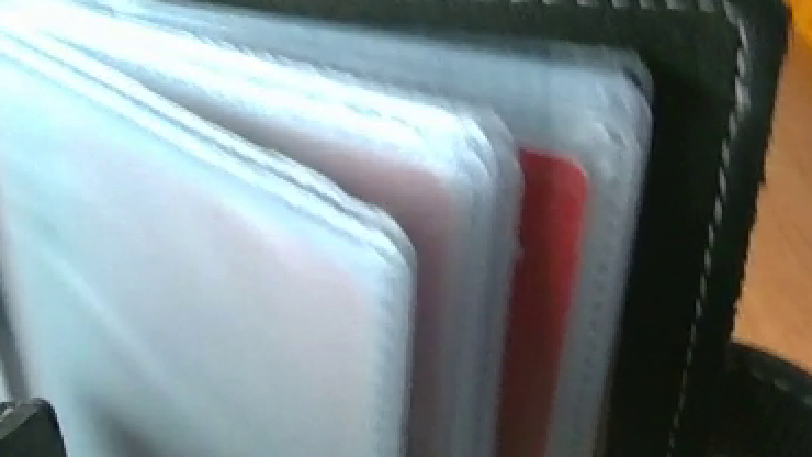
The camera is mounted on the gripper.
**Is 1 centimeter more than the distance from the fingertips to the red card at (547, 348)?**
No

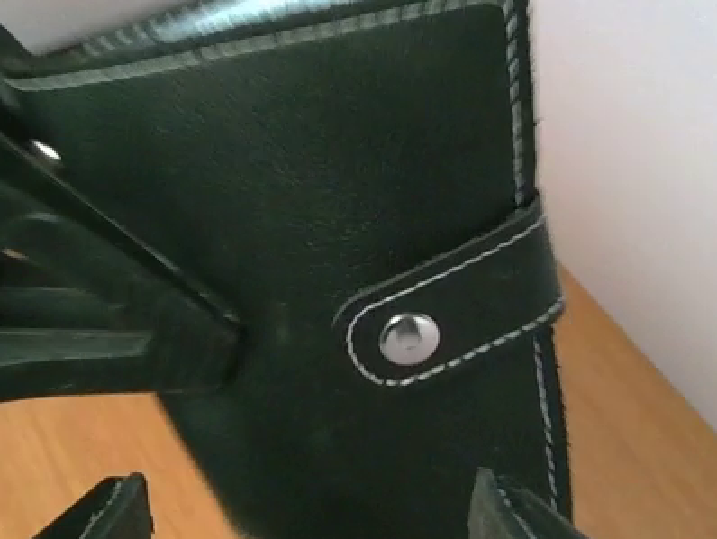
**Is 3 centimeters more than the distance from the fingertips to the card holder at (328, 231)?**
No

